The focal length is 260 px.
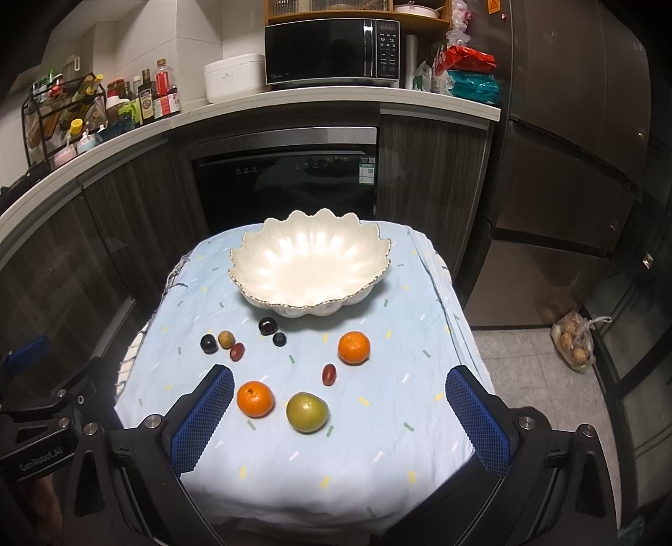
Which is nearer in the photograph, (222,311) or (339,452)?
(339,452)

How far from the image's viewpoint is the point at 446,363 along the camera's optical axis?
332mm

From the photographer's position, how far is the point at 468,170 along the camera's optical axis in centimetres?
63.6

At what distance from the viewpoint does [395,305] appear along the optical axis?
421 millimetres

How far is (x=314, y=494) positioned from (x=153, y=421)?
23.8cm

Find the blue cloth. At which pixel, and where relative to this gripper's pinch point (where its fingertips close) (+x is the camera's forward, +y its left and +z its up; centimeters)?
(378, 454), offset (12.0, -4.3, -15.1)

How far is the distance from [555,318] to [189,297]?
4.462 ft

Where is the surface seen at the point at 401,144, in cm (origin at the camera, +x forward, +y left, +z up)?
(61.2, -16.9, 39.7)

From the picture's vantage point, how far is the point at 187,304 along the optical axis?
1.402ft

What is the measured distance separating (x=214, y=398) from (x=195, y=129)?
0.82 m

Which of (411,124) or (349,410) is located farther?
(411,124)

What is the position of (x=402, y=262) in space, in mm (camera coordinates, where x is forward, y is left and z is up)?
(504, -124, 54)

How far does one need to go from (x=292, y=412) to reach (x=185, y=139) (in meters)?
0.82

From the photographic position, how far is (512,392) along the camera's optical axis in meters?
0.75

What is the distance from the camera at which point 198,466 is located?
0.23m

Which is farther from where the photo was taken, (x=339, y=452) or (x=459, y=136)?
(x=459, y=136)

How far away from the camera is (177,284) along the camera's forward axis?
459mm

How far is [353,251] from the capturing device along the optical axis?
1.677 feet
